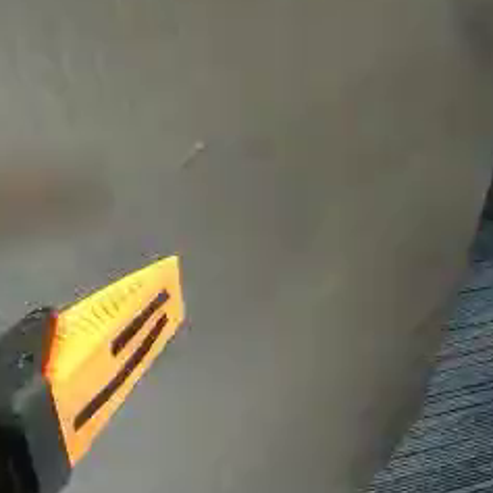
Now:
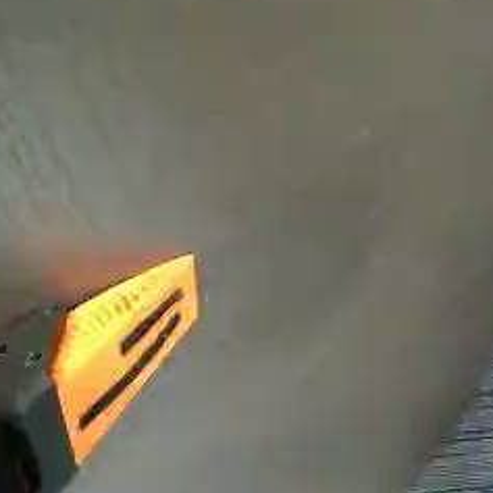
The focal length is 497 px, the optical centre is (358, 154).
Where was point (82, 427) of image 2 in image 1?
moved
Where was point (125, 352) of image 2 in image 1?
moved
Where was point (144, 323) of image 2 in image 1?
moved
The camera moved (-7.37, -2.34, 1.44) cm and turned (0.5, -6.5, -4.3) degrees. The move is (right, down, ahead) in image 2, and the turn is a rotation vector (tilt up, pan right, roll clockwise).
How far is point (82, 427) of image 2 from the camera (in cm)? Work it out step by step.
Same point in image 1: it moved, so can't triangulate
Depth by eye ≈ 12.6 cm
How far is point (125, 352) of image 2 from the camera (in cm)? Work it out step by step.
Same point in image 1: it moved, so can't triangulate
Depth by eye ≈ 15.0 cm
